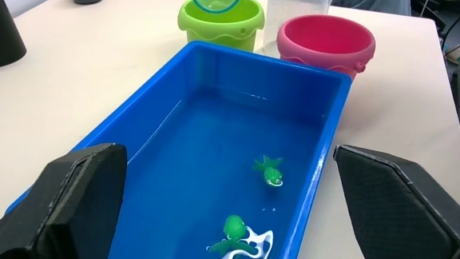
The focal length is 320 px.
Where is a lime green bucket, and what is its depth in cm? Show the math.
Location: (231, 28)
Edges: (178, 12), (263, 26)
Apparent size = sqrt((263 - 178)^2 + (26 - 12)^2) = 86 px
Physical size ≈ 11.2 cm
Depth = focal length * physical size / apparent size = 320 * 11.2 / 86 = 41.7 cm
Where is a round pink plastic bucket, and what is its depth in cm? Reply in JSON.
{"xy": [323, 41], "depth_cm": 41.3}
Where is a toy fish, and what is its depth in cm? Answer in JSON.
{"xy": [272, 176], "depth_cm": 30.2}
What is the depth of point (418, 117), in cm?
39.7
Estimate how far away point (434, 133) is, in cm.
37.6
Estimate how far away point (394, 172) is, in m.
0.071
